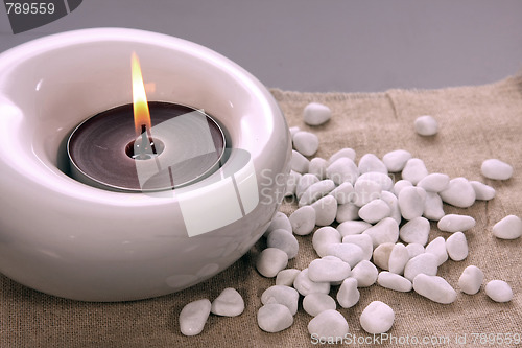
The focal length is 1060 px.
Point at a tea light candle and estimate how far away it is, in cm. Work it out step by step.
Pixel: (144, 144)
Edges: (67, 151), (223, 138)
Span in the image = sqrt((223 - 67)^2 + (151 - 138)^2) = 157 px
Actual span: about 5.4 cm
Depth = focal length * actual span / span in the image = 1060 * 5.4 / 157 = 36.5 cm
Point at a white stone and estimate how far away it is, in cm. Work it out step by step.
Pixel: (434, 288)
Edges: (413, 279), (455, 298)
Span in the image = sqrt((455 - 413)^2 + (298 - 279)^2) = 46 px
Actual span: about 1.6 cm
Depth = focal length * actual span / span in the image = 1060 * 1.6 / 46 = 36.9 cm
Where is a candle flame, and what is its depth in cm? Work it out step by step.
Pixel: (139, 98)
Edges: (135, 52), (142, 132)
Span in the image = sqrt((142 - 135)^2 + (132 - 52)^2) = 80 px
Actual span: about 2.8 cm
Depth = focal length * actual span / span in the image = 1060 * 2.8 / 80 = 37.1 cm
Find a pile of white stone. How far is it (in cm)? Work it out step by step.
Pixel: (364, 237)
Edges: (180, 316), (512, 171)
Span in the image = sqrt((512 - 180)^2 + (316 - 171)^2) = 362 px
Actual span: about 13.7 cm
Depth = focal length * actual span / span in the image = 1060 * 13.7 / 362 = 40.1 cm
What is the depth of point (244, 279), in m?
0.384
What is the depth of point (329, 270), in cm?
37.3
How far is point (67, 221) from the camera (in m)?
0.330
